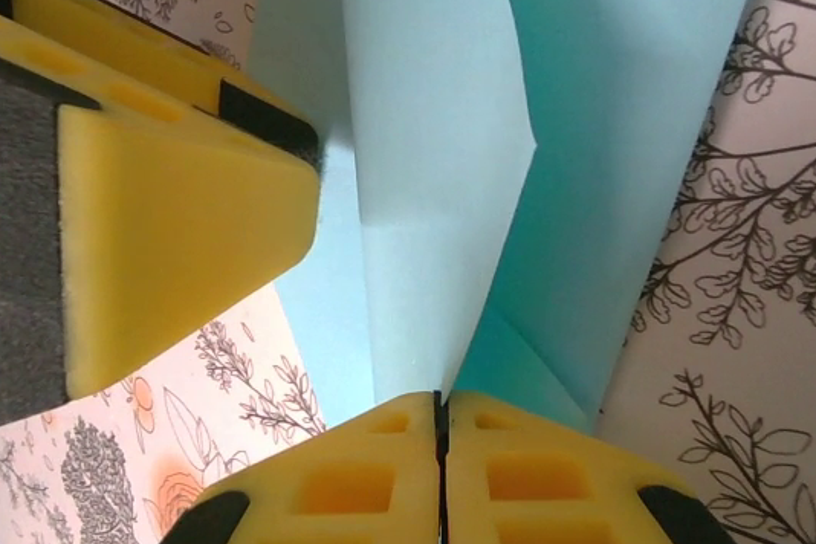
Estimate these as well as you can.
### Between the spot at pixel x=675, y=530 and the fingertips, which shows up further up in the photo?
the fingertips

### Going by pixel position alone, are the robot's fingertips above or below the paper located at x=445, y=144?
below

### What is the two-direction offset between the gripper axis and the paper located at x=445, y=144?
right by 0.1 cm; up by 4.1 cm

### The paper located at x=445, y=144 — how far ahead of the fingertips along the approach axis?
1.2 cm

